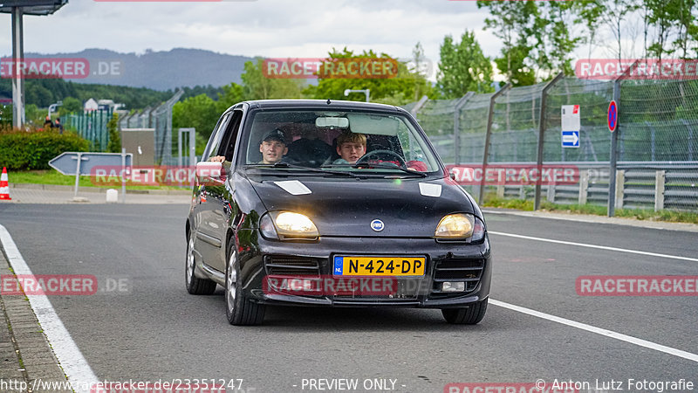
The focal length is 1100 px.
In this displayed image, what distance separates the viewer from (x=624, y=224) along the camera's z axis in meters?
19.3

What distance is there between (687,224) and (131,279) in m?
11.8

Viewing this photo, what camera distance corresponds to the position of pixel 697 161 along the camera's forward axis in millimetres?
19562

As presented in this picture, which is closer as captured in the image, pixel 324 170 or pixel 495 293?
pixel 324 170

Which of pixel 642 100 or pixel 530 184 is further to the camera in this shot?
pixel 530 184

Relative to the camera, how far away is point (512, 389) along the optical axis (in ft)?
17.4

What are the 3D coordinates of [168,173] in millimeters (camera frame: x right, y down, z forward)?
(-6627, -850, 40500)

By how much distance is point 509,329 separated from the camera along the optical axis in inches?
288

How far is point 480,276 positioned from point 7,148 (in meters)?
31.4

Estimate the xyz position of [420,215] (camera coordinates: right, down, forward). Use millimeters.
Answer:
(456, 120, 7059)

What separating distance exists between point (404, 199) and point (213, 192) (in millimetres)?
1936

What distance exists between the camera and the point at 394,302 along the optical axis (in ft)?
22.9

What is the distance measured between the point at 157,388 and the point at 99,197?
25310 millimetres

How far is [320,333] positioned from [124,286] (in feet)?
10.9

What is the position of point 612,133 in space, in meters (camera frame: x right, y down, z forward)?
(5.24, -1.26, 21.86)

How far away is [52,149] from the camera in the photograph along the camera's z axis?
1458 inches

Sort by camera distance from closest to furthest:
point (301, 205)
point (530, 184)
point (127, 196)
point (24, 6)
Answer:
point (301, 205)
point (530, 184)
point (127, 196)
point (24, 6)

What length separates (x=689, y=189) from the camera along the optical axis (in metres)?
19.6

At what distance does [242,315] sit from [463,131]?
23451 mm

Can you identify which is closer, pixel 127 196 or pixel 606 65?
pixel 127 196

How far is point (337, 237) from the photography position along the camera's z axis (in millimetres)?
6906

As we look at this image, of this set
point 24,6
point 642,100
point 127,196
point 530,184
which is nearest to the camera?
point 642,100

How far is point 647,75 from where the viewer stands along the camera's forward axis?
2130 cm
